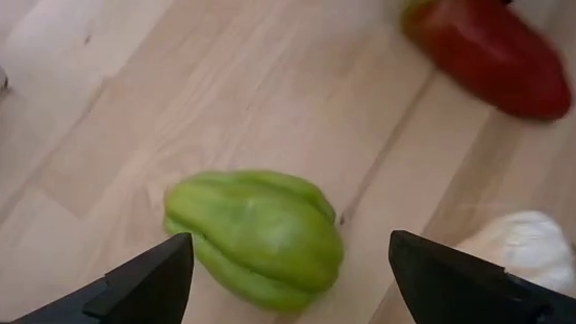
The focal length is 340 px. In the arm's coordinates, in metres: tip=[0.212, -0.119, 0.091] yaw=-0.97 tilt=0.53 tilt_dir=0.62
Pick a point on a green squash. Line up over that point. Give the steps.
Green squash: pixel (257, 239)
Where the gripper would land: (281, 251)
Error right in the picture ≈ -0.010 m
Error up in the picture ≈ 0.006 m
Picture right, in the arm's axes = (cos(yaw), sin(yaw)) = (cos(-0.97), sin(-0.97)) = (0.565, -0.825)
Picture up, in the arm's axes = (-sin(yaw), cos(yaw)) = (0.825, 0.565)
Move = error right · picture right + error up · picture up = -0.010 · (0.565, -0.825) + 0.006 · (0.825, 0.565) = (-0.001, 0.012) m
New position = tip + move = (0.212, -0.119) + (-0.001, 0.012) = (0.211, -0.107) m
Length of the move = √((-0.001)² + 0.012²) = 0.012 m
Lined up before the move (within 0.02 m)? 0.012 < 0.02, so yes
